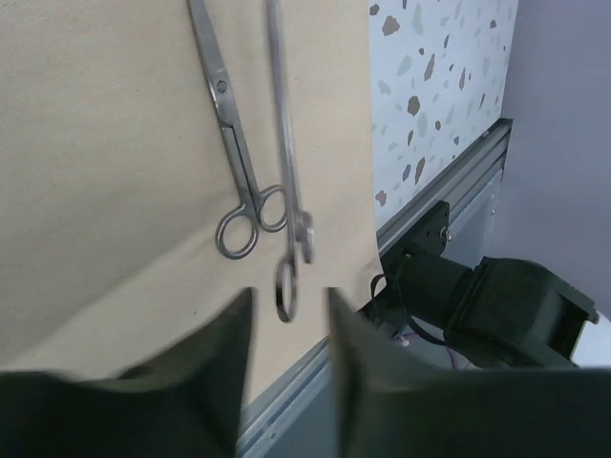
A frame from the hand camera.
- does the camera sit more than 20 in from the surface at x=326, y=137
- Nope.
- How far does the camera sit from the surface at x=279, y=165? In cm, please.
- 20.9 cm.
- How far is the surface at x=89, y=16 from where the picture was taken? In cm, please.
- 12.2 cm.
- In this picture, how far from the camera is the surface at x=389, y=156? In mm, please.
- 302 mm.
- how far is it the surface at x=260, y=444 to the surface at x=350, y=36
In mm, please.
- 294 mm.
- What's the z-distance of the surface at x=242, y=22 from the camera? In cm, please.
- 16.5 cm.
